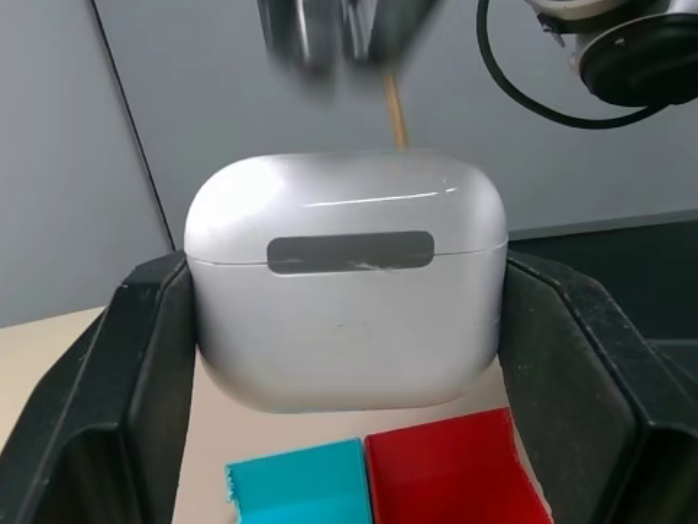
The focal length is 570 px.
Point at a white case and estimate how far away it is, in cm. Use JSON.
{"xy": [348, 269], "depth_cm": 8.7}
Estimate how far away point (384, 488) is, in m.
0.294
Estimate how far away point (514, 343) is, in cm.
8.6
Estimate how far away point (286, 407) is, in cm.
9.4
